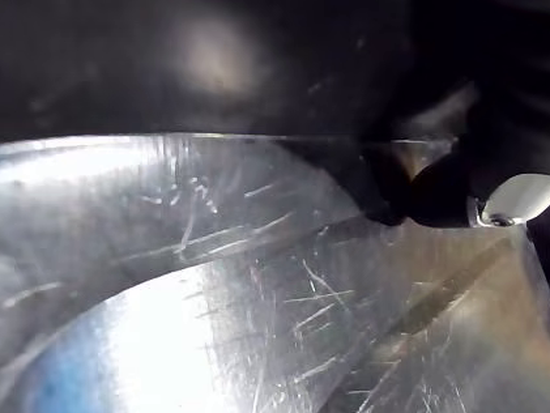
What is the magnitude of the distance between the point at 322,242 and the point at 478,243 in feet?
0.215

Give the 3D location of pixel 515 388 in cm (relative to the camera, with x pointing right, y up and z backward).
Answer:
(8.7, -6.6, -13.0)

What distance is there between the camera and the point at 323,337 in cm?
9.5

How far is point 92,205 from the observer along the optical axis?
64 mm

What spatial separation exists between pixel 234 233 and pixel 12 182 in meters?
0.035

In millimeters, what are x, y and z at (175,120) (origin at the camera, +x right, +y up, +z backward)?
(-23, 20, -98)

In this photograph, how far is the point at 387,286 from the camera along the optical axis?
0.335 feet

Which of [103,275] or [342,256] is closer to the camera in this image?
[103,275]

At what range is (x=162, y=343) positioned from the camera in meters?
0.068

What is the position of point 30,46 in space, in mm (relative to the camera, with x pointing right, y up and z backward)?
(-31, 20, -56)

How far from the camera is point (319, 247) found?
0.093 metres

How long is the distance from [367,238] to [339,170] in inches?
0.75

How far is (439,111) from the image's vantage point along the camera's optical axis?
0.388 ft

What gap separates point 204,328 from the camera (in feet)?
0.239

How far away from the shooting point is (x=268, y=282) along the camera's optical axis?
8.3 centimetres

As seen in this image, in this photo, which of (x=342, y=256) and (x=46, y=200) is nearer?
(x=46, y=200)

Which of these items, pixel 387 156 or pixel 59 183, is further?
pixel 387 156

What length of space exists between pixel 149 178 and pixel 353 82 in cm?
6.8

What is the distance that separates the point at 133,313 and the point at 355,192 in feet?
0.192

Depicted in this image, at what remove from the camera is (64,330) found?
63 mm
